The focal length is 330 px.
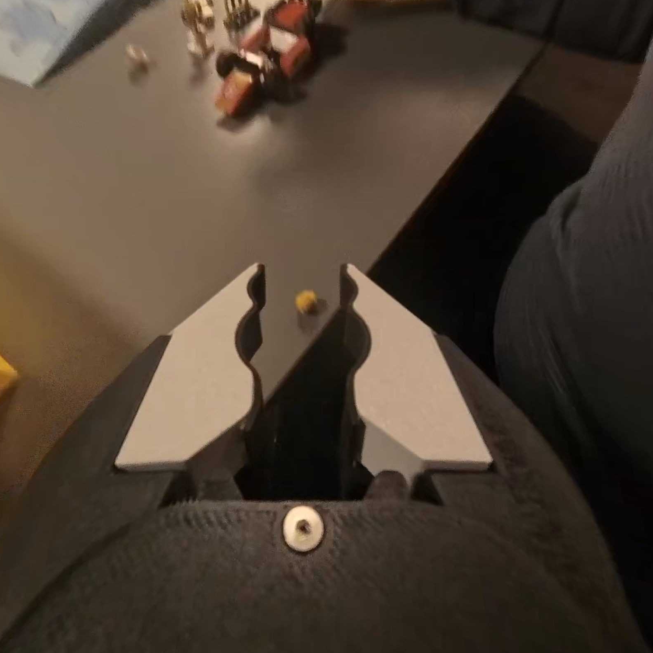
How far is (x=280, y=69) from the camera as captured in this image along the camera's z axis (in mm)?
226

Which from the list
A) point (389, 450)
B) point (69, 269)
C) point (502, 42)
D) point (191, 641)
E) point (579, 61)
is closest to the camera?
point (191, 641)

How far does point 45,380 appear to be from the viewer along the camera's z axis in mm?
171

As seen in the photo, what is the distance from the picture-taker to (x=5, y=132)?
0.224 meters

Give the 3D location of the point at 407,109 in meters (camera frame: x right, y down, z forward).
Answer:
(0.061, -0.167, 0.247)

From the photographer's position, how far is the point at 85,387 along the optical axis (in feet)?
0.562

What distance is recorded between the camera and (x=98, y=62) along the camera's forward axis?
25.1cm

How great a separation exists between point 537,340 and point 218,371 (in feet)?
0.688

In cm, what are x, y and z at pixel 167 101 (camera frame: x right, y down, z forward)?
(-12.6, -17.6, 24.0)

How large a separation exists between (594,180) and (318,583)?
0.740ft

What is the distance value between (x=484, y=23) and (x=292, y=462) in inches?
15.27

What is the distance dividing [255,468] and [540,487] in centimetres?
14.7

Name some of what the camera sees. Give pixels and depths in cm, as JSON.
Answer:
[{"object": "grey table", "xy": [125, 184], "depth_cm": 21.3}]

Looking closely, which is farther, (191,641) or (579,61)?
(579,61)

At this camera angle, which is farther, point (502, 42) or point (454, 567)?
point (502, 42)

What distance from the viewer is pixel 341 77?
0.256 meters

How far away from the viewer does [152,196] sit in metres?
0.212

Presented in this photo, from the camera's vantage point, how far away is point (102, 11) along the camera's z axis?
0.832 feet
